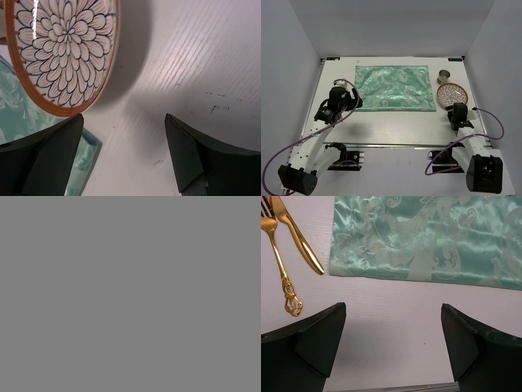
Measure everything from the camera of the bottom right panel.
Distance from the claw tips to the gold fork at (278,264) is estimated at 22.6 centimetres.
